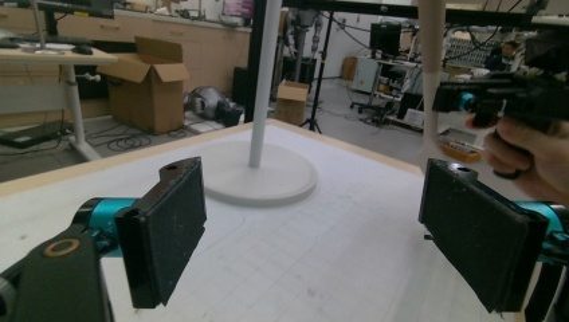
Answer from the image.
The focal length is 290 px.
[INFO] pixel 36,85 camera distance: 158 cm
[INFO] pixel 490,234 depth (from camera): 7 cm
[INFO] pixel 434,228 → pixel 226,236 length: 26 cm
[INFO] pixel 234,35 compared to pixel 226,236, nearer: Pixel 226,236
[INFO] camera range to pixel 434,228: 9 cm
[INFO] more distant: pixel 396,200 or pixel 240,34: Pixel 240,34
